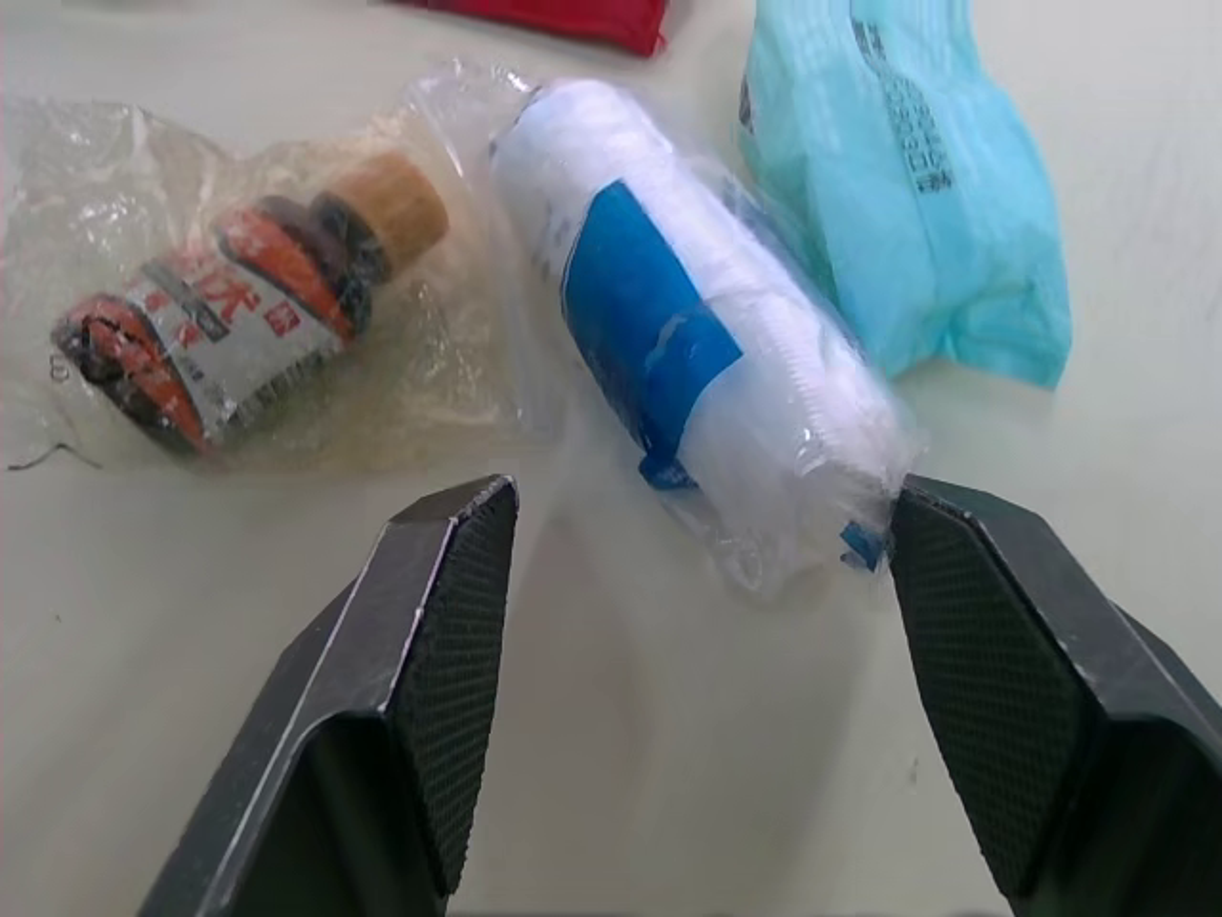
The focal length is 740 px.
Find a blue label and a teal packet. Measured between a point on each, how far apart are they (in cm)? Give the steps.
Blue label: pixel (640, 306), depth: about 11.1 cm
Teal packet: pixel (900, 172), depth: about 12.8 cm
Difference across the image: about 5.4 cm
Depth difference = 12.8 - 11.1 = 1.7 cm
Distance = sqrt(difference across the image^2 + depth difference^2) = sqrt(5.4^2 + 1.7^2) = 5.7 cm
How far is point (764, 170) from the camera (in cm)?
14.3
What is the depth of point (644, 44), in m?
0.178
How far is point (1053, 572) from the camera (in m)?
0.069
